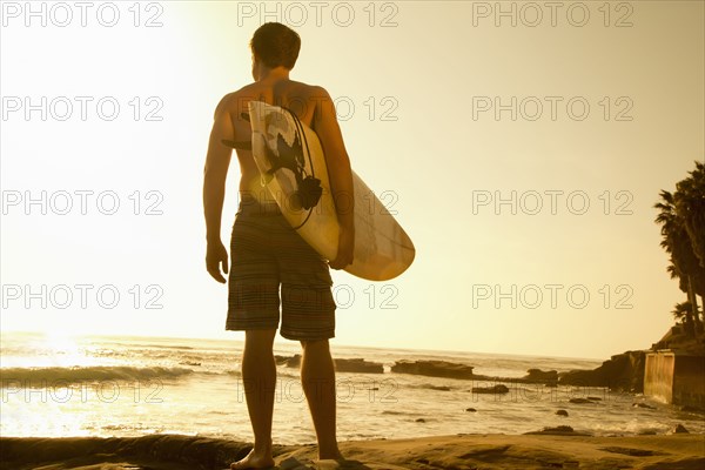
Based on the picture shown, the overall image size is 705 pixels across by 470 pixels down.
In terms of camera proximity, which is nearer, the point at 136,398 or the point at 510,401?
the point at 136,398

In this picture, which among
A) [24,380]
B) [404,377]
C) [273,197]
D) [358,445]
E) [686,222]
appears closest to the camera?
[273,197]

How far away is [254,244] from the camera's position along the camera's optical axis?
3926 millimetres

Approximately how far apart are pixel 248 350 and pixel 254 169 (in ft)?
3.16

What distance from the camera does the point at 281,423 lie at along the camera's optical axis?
1496 centimetres

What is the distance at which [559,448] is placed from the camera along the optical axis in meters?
4.36

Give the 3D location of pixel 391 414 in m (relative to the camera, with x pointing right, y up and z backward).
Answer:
(1.05, -4.79, -20.05)

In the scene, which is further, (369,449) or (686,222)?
(686,222)

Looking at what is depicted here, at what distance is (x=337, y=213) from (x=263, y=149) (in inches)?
20.8

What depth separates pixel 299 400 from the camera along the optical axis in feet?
72.4

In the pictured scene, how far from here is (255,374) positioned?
3844mm

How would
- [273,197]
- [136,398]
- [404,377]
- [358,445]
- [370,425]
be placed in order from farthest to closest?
[404,377] → [136,398] → [370,425] → [358,445] → [273,197]

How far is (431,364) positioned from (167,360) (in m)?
22.0

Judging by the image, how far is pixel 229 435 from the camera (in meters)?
13.0

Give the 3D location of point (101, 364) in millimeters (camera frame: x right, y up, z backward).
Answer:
(-14687, -7602, -43875)

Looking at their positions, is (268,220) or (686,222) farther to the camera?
(686,222)

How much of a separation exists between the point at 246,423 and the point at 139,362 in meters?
38.0

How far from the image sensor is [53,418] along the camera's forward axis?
59.8 ft

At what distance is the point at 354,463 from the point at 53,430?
46.8 ft

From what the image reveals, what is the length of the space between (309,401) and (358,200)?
120cm

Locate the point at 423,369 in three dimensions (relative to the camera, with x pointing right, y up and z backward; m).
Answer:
(6.18, -11.69, -65.12)

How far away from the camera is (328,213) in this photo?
3.96m

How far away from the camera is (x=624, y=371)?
6078 centimetres
